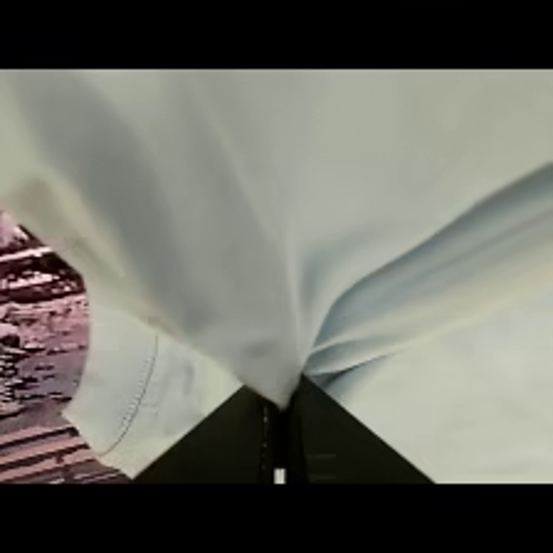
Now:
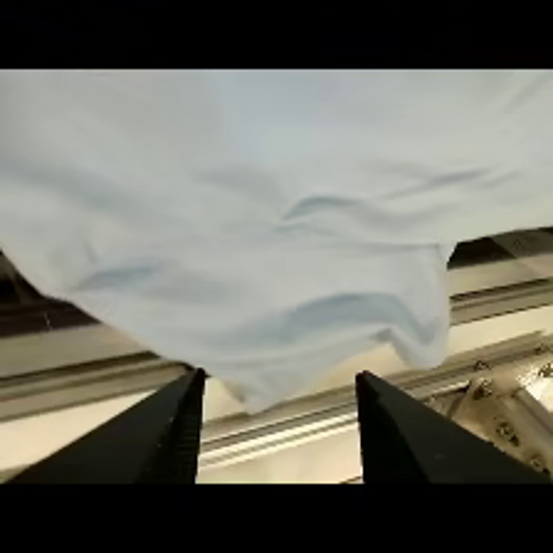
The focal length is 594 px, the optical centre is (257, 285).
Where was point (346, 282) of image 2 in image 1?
out of view
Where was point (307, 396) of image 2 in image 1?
out of view
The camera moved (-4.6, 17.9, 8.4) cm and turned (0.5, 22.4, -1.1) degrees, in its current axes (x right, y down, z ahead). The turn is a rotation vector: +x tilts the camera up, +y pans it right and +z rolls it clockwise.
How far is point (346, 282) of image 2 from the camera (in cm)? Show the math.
In image 1: out of view, so can't triangulate
Depth by eye ~ 31.9 cm
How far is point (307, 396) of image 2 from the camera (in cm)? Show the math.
In image 1: out of view, so can't triangulate
Depth by eye ~ 38.2 cm
